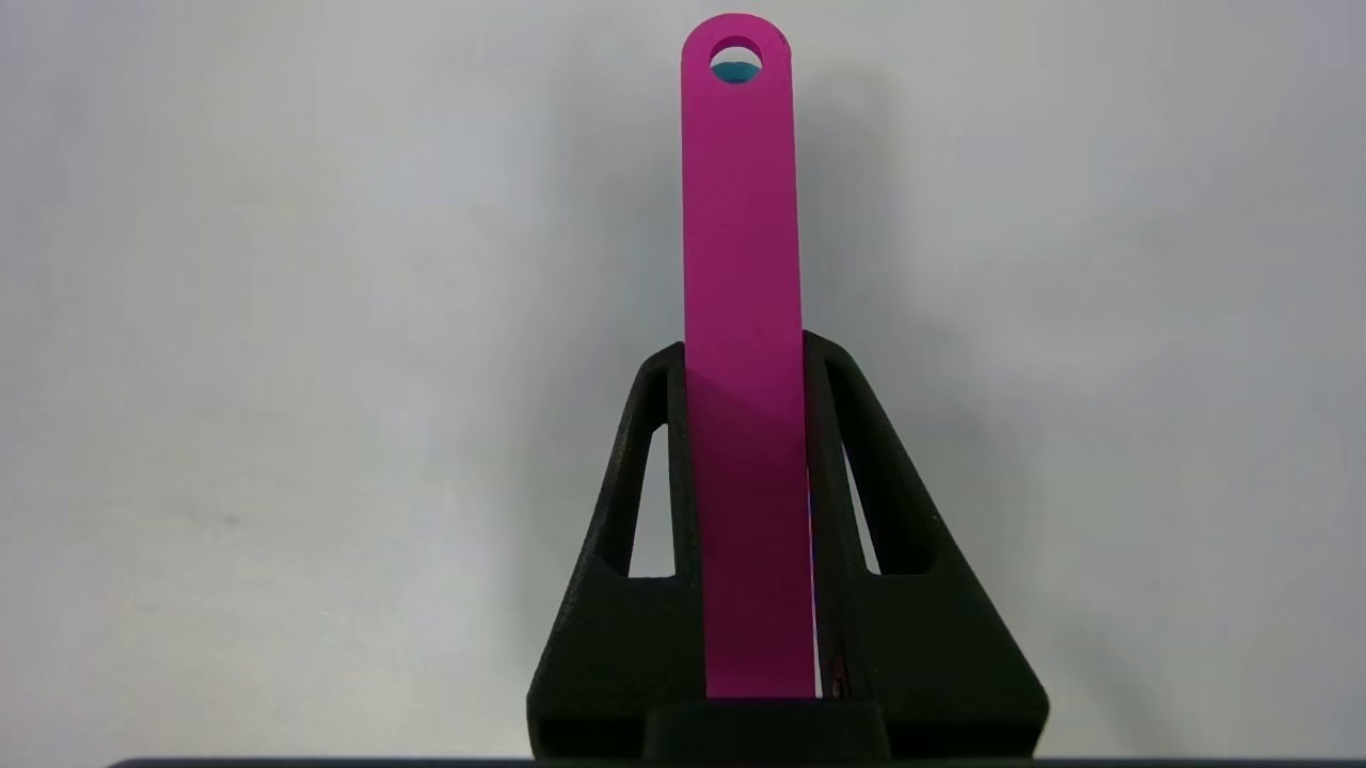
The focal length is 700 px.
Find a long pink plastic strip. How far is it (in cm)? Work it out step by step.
Pixel: (742, 268)
Endpoints: (685, 358), (802, 354)
Size in the image = √((802 - 685)² + (358 - 354)²) = 117 px
True size ≈ 2.0 cm
Depth = focal length · true size / size in the image = 700 · 2.0 / 117 = 12.0 cm
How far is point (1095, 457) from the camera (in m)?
0.159
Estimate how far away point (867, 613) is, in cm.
8.0
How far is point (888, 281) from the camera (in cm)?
16.3
